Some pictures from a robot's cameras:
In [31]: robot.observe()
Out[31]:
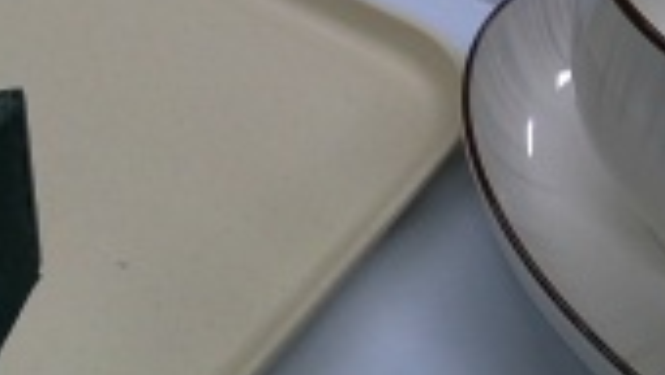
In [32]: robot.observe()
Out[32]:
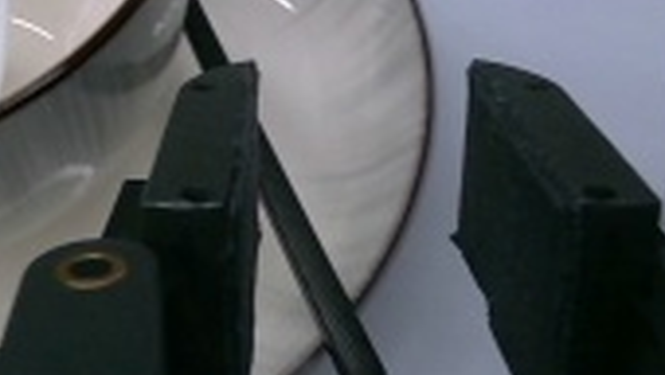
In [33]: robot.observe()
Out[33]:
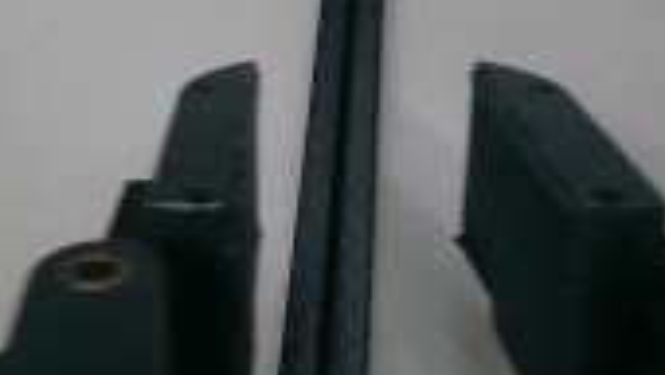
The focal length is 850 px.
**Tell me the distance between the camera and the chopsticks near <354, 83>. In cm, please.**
14.4 centimeters.

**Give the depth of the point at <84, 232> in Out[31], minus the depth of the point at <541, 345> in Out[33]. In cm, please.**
10.4 centimeters.

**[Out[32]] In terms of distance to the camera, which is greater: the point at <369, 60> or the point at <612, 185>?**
The point at <369, 60>.

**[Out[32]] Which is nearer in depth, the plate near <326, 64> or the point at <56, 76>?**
The point at <56, 76>.

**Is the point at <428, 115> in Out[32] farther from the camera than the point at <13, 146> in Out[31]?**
Yes.

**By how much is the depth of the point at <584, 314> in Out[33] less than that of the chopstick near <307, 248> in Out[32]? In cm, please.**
7.1 centimeters.

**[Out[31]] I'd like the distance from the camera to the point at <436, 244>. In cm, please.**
20.2 centimeters.

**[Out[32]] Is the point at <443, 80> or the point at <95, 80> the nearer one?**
The point at <95, 80>.

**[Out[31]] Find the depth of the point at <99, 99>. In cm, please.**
21.7 centimeters.

